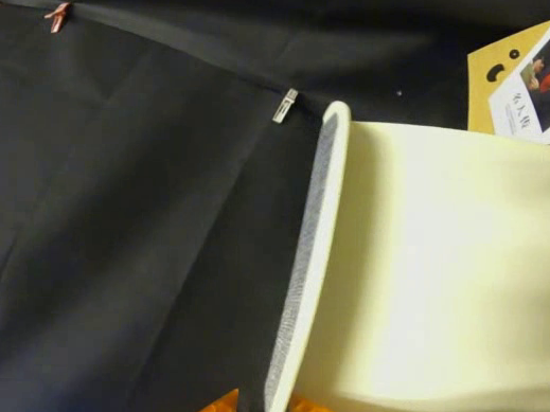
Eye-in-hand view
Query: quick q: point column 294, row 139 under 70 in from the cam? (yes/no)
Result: yes
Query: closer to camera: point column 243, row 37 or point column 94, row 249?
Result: point column 94, row 249
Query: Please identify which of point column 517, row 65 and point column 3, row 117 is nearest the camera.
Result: point column 517, row 65
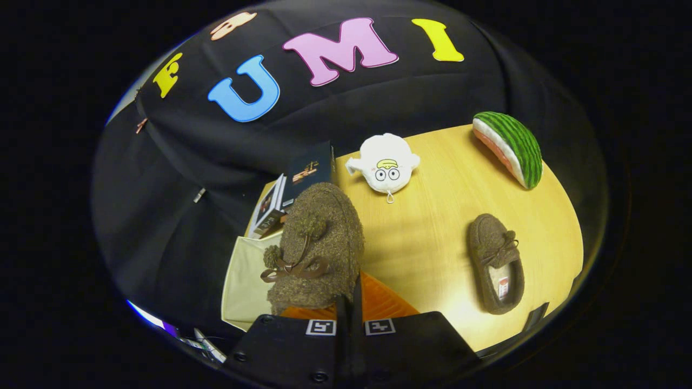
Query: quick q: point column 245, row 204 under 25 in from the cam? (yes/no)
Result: no
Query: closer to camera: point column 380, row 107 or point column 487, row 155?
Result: point column 487, row 155
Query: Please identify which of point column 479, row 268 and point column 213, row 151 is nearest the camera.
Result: point column 479, row 268
